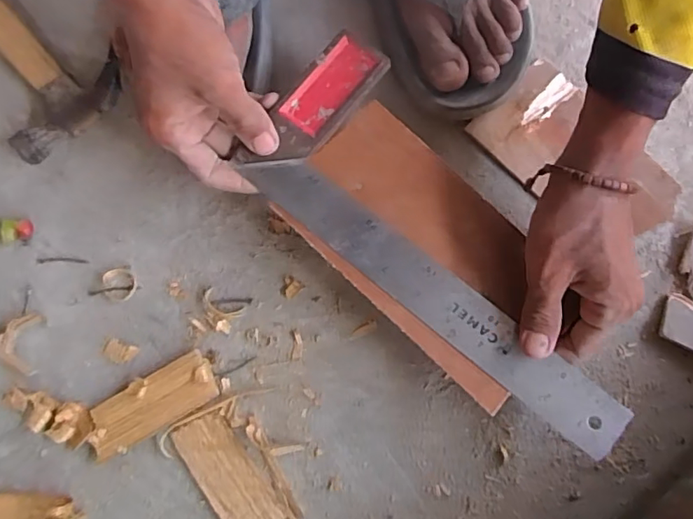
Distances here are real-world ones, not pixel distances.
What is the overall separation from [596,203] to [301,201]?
0.181 meters

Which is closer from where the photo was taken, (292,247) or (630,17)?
(630,17)

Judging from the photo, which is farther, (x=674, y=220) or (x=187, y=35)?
(x=674, y=220)

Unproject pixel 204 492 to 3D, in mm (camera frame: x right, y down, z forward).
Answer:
(-90, 149, 375)

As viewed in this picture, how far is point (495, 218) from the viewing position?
0.350m

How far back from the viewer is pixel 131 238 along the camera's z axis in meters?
0.408

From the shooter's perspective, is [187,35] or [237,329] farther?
[237,329]

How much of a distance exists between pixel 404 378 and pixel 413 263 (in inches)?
3.37

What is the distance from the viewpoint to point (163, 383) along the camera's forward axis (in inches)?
15.04

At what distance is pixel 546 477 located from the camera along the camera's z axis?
1.195ft

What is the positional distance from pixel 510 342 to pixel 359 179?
14.3 cm

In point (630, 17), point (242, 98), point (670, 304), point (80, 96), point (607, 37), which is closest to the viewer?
point (630, 17)

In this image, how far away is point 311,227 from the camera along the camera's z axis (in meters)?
0.354

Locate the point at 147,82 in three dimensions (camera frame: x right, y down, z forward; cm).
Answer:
(-11.2, -10.1, 31.1)

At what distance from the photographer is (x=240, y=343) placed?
39.3cm

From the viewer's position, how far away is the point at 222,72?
1.016ft

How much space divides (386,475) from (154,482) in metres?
0.153

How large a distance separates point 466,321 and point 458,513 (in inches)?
5.13

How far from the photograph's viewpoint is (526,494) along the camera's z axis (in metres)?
0.363

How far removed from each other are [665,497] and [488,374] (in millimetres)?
129

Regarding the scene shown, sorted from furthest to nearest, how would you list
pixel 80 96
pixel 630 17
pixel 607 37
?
pixel 80 96, pixel 607 37, pixel 630 17

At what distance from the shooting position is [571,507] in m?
0.361

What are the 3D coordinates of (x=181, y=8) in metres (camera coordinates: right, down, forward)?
(-0.090, -0.139, 0.297)
